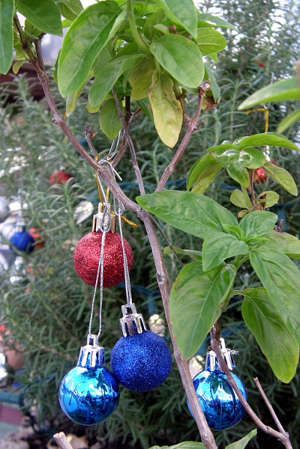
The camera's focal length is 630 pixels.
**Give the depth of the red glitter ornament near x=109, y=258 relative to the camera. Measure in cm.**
I'd estimate 32.5 cm.

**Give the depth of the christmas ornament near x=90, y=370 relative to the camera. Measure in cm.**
I'd estimate 30.8 cm.

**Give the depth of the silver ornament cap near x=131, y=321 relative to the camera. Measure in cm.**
I'd estimate 31.7 cm.

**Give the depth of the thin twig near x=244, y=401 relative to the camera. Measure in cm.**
I'd estimate 28.7 cm.

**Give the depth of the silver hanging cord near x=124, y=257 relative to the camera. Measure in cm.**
I'd estimate 32.1 cm.

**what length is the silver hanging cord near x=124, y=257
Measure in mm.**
My estimate is 54 mm.

